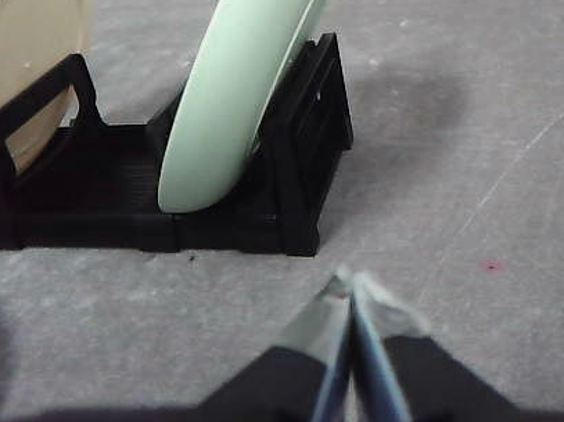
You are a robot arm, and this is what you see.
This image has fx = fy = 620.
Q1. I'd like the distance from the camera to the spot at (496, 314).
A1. 27.1cm.

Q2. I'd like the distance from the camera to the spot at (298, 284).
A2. 31.4cm.

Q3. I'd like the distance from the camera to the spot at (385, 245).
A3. 32.3cm.

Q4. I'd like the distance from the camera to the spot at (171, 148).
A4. 25.6cm.

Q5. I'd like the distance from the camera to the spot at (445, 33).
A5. 52.4cm.

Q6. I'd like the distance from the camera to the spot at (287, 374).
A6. 8.9cm.

